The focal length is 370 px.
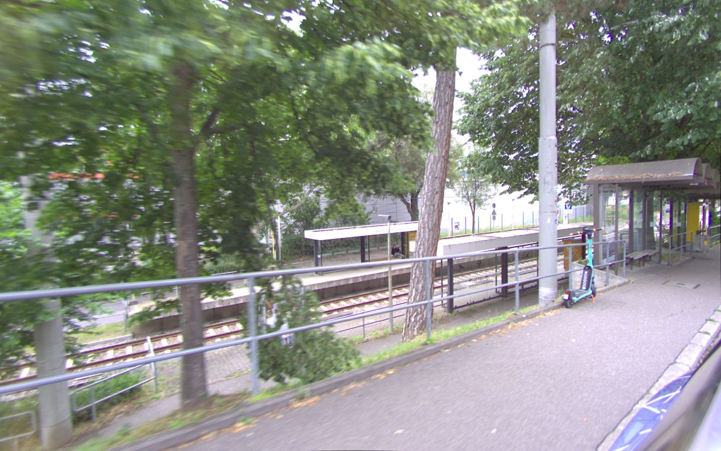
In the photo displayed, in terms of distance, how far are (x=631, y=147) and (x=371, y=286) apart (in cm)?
1575

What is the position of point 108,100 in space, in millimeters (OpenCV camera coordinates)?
(-1857, -875, 2802)

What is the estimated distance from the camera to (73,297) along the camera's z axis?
329 inches

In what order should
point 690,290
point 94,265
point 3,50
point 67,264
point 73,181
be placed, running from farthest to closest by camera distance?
point 690,290 > point 94,265 > point 67,264 > point 73,181 > point 3,50

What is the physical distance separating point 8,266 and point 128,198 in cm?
113

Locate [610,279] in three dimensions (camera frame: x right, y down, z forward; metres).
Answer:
(5.99, 1.33, 8.78)

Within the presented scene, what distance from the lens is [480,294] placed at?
1749 centimetres

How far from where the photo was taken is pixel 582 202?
57.2 ft

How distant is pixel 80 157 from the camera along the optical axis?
368cm

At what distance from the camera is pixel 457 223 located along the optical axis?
1846 inches

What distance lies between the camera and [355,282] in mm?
23514

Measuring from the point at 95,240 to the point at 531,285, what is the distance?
18625 mm

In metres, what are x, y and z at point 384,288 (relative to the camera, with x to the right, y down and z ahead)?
(1.87, 4.17, 24.21)

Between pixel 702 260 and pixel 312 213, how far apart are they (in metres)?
32.2

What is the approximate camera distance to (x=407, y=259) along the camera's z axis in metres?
3.73

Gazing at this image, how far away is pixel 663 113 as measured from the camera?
29.5 ft

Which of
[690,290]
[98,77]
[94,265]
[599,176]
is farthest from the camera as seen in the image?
[599,176]

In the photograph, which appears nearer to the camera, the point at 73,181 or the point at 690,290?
the point at 73,181

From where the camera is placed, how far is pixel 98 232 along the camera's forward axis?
355 cm

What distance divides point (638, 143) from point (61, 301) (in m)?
16.9

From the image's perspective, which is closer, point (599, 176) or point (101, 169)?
point (101, 169)

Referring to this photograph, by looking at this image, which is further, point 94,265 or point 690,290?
point 690,290

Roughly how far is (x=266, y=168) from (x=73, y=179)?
229cm
